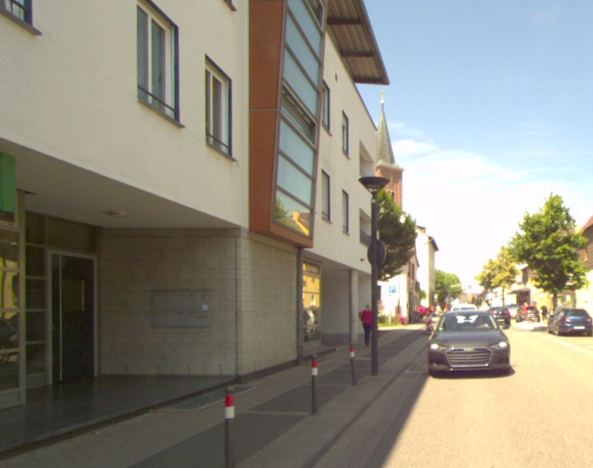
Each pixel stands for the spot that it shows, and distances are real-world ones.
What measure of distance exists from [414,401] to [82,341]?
6.17 m

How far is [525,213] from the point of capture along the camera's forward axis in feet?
89.3

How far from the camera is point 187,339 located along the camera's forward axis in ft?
35.3

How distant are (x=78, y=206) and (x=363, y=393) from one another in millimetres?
5302

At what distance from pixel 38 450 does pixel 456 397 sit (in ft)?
19.1

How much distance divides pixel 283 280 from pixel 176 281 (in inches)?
102

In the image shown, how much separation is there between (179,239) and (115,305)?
1722mm

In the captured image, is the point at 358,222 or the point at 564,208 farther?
the point at 564,208

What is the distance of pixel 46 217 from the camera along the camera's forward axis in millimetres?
9712

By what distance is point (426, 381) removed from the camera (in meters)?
10.8

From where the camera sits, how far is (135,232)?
11.1 metres

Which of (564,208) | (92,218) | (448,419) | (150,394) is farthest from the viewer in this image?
(564,208)

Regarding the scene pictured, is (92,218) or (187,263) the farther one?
(187,263)

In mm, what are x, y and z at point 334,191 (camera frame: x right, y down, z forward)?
(1349, -1372, 17531)

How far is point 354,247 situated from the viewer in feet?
65.6

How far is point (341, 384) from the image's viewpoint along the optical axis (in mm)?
10872

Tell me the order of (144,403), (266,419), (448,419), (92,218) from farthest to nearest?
1. (92,218)
2. (144,403)
3. (266,419)
4. (448,419)

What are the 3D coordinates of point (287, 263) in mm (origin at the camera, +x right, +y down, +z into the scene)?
(-94, 716, 13108)

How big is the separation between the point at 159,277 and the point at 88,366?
2.06m

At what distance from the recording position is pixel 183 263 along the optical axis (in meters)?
10.9

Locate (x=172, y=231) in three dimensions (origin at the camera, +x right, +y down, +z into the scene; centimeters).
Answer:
(-204, 2, 1079)

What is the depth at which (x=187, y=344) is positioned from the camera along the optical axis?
10747mm

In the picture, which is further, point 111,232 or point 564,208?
point 564,208
